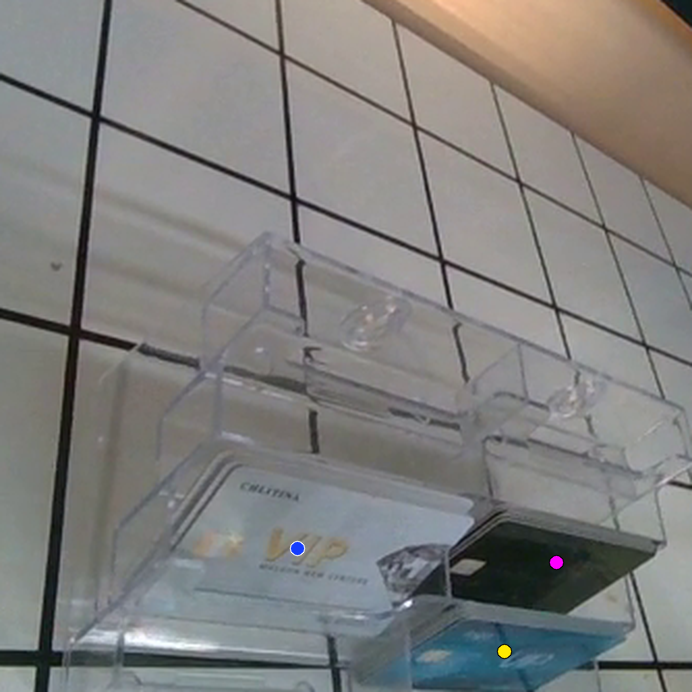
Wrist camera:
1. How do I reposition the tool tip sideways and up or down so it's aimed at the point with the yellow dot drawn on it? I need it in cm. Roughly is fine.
right 5 centimetres and down 17 centimetres
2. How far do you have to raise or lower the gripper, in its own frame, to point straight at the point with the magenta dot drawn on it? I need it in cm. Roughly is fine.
down 15 centimetres
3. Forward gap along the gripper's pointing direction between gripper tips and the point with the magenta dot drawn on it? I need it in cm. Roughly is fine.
about 13 centimetres
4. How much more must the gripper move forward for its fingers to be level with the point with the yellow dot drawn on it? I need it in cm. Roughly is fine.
about 12 centimetres
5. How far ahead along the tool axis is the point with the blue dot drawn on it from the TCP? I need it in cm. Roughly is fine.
about 9 centimetres
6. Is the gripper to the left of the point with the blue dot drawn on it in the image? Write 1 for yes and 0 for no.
0
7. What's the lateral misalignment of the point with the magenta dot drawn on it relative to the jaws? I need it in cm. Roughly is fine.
right 7 centimetres
